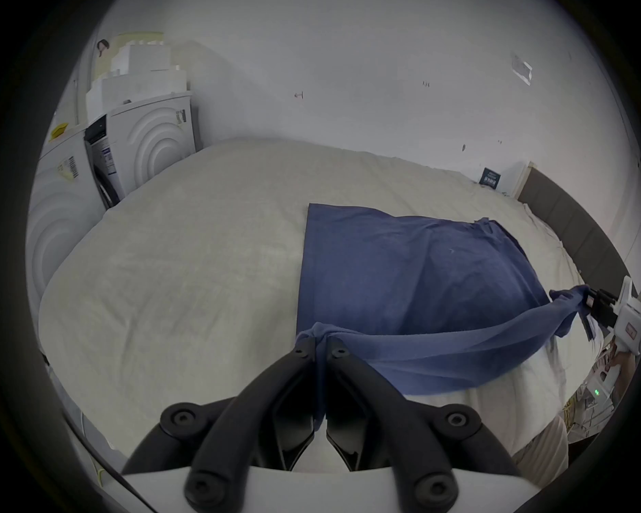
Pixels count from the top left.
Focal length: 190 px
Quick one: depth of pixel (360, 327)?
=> Pixel (360, 327) sits about 22.2 centimetres away.
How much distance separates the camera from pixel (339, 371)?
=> Pixel (339, 371) sits about 7.4 centimetres away.
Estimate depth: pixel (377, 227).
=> 36.5 centimetres from the camera.
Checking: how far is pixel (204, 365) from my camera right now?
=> Its depth is about 16.9 centimetres.
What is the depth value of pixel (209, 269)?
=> It's roughly 26.2 centimetres from the lens.
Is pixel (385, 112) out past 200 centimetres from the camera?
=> no
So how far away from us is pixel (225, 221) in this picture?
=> Maybe 34.3 centimetres.
